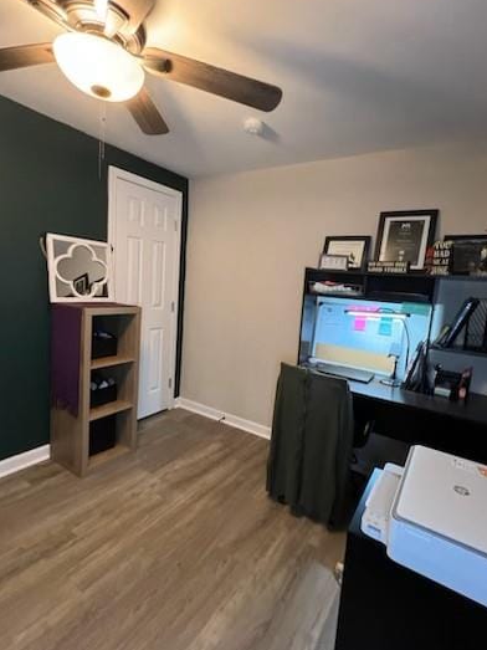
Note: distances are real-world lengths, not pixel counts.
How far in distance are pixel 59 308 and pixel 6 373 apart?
51 cm

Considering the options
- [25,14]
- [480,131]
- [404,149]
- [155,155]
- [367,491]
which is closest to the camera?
[367,491]

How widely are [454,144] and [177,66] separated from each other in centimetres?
180

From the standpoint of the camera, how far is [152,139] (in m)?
2.38

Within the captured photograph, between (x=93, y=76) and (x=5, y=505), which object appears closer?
(x=93, y=76)

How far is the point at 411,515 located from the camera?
0.75 meters

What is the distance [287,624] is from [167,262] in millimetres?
2700

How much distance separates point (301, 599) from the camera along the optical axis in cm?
147

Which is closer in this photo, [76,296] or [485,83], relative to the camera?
[485,83]

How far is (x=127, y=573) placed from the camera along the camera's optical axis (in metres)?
1.57

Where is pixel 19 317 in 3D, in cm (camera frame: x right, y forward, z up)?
(-146, 224, 5)

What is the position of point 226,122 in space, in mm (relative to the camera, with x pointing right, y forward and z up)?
(-99, 2028, 1240)

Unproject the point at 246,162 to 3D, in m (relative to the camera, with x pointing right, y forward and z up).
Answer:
(0.03, 2.68, 1.32)

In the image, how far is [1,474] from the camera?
2.24m

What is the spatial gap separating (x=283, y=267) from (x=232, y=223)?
26.3 inches

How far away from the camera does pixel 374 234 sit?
237 centimetres

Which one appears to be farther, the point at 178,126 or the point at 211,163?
the point at 211,163

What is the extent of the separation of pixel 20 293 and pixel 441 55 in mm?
2576

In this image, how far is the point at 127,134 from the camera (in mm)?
2350

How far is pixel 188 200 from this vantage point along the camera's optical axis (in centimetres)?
328

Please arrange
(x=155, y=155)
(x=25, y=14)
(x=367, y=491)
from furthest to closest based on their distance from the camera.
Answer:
(x=155, y=155), (x=25, y=14), (x=367, y=491)

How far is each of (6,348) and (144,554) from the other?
59.7 inches

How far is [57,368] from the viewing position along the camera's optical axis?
2.36 metres
